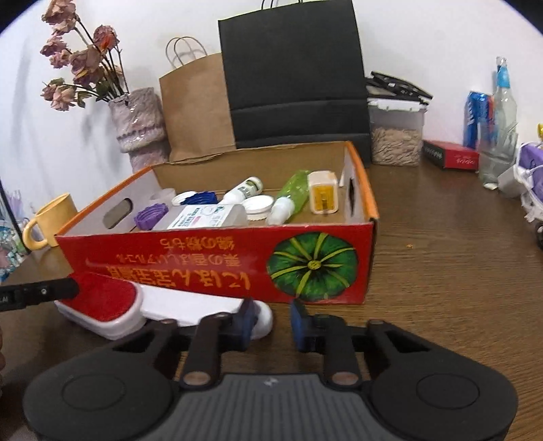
Along the depth axis, the spot at pixel 255,124 lies beyond the spot at pixel 377,328 by 348 mm.
The camera is separated from the spot at pixel 260,219 by 302 mm.
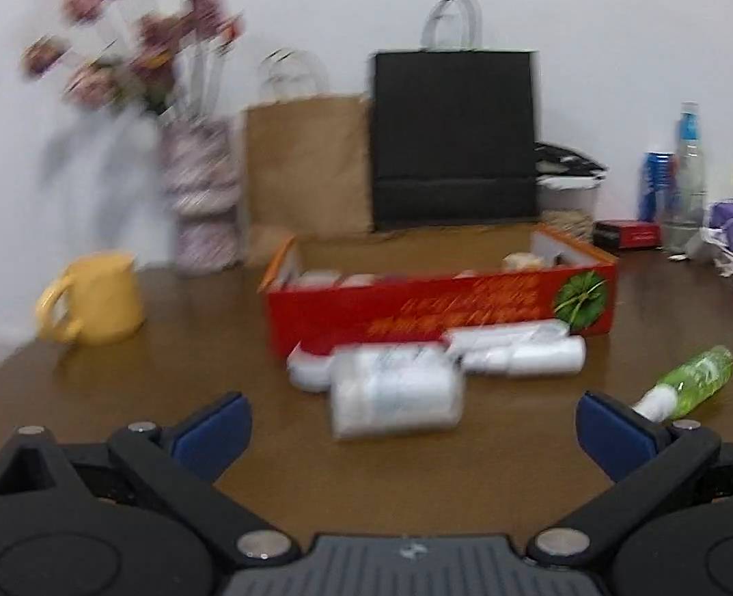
Along the depth axis, the spot at pixel 437,247 lies beyond the spot at pixel 367,303 by 220 mm.
The camera is separated from the spot at pixel 441,118 by 718 mm.
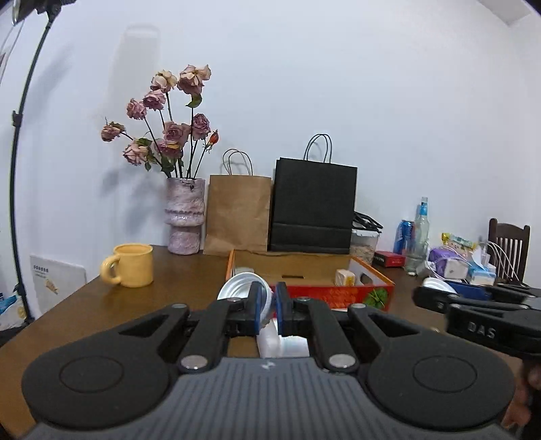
The camera is separated from the spot at pixel 198,306 by 451 mm.
